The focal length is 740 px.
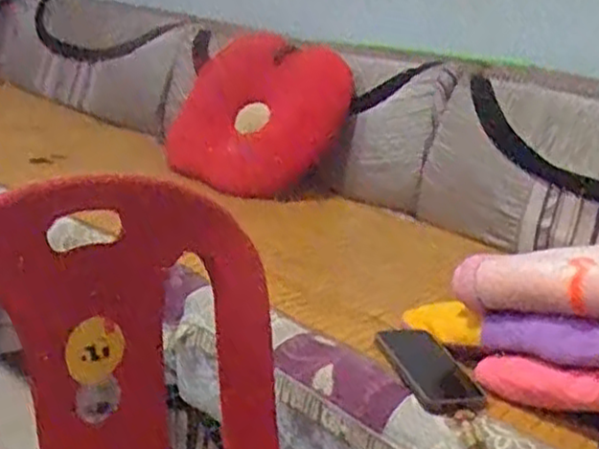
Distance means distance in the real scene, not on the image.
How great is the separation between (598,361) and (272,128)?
107.2 centimetres

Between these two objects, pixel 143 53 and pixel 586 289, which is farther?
pixel 143 53

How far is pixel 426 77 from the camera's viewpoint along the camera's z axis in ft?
5.12

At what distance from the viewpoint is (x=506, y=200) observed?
150.0 centimetres

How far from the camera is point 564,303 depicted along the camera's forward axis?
85.3 cm

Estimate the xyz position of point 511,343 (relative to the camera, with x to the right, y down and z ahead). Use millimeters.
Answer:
(251, 141, 879)

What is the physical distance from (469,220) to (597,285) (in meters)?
0.73

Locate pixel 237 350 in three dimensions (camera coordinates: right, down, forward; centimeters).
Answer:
(-7.8, 15.9, 92.7)

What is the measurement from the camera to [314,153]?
6.324 ft

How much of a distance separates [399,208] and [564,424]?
28.87 inches

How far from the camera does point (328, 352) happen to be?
943 mm

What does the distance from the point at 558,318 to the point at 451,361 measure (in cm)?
13.4

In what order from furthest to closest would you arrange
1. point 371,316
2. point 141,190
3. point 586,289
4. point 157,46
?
point 157,46 → point 371,316 → point 586,289 → point 141,190

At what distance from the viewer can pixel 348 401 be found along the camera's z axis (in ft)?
2.89

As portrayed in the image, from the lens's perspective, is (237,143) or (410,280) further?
(237,143)

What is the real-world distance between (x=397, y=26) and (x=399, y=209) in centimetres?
41.7

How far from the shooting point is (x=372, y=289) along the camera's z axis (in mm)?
1275

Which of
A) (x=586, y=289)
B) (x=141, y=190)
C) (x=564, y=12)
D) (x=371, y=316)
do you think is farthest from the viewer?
(x=564, y=12)

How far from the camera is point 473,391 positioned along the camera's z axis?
857 millimetres

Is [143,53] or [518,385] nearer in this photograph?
[518,385]

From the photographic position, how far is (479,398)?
848 mm

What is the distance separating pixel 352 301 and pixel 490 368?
1.288ft

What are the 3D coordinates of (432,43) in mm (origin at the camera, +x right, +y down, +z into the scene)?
(283, -385, 1572)
